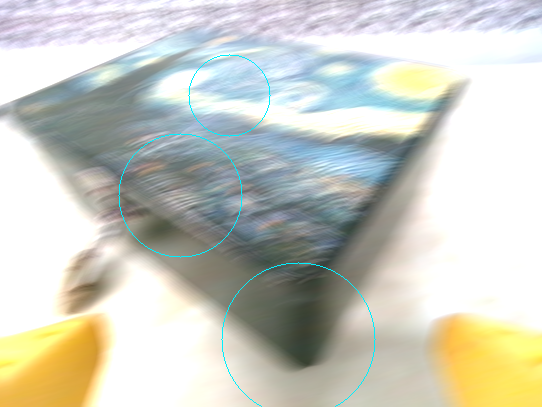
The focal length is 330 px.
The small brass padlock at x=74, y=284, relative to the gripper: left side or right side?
left
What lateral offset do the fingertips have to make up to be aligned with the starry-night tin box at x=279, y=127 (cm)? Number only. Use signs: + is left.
-0.4
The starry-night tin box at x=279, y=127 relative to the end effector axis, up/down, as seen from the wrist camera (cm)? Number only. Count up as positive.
3.5
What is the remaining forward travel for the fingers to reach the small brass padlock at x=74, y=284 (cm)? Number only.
8.2
